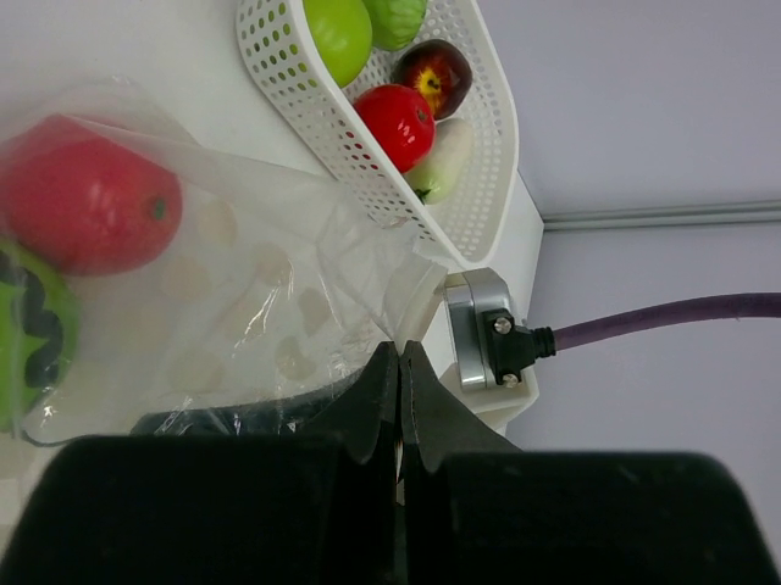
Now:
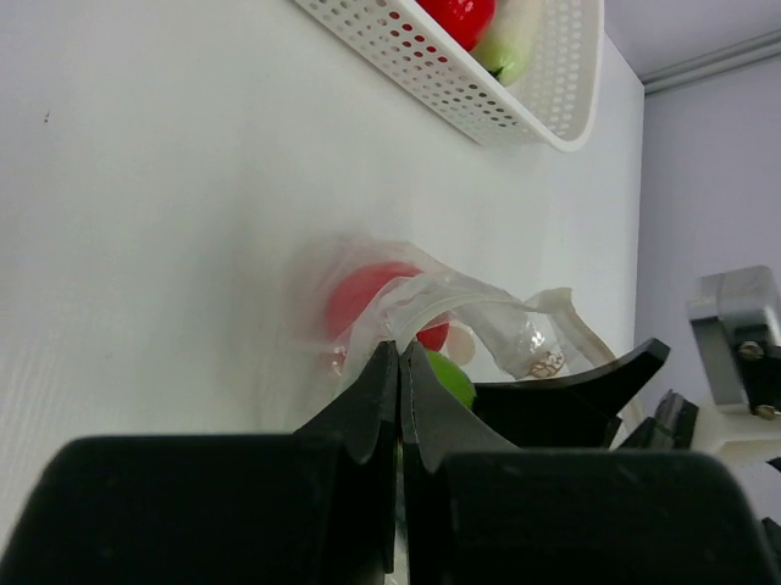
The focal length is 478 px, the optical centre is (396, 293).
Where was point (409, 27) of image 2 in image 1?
[359, 146]
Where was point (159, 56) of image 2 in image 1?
[138, 118]
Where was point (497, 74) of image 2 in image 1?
[424, 194]
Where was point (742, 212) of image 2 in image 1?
[605, 345]
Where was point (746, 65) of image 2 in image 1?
[621, 228]
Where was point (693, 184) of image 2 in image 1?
[572, 314]
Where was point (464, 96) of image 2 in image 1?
[393, 207]
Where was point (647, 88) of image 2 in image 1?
[546, 226]
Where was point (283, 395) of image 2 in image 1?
hidden
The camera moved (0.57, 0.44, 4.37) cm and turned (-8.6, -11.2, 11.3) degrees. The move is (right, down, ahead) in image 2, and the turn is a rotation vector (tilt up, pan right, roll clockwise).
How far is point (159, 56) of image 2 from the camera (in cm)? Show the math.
Match in image 1: (138, 118)
Lens distortion: small
Corrected for the turn = (138, 118) rotated by (8.6, 11.2, -11.3) degrees = (203, 97)
Disparity in x = 203 - 159 = 44 px
Pixels from centre = 203 - 396 = -193 px
Depth = (focal length × move right - pixels from centre × move ahead) / disparity = (478 × 0.57 - (-193) × 4.37) / 44 = (272.46 - (-843.41)) / 44 = 1115.87 / 44 = 25.4 cm
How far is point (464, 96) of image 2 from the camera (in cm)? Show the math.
Match in image 1: (393, 207)
Lens distortion: small
Corrected for the turn = (393, 207) rotated by (8.6, 11.2, -11.3) degrees = (464, 122)
Disparity in y = 122 - 96 = 26 px
Pixels from centre = 122 - 293 = -171 px
Depth = (focal length × move down - pixels from centre × move ahead) / disparity = (478 × 0.44 - (-171) × 4.37) / 26 = (210.32 - (-747.27)) / 26 = 957.59 / 26 = 36.8 cm
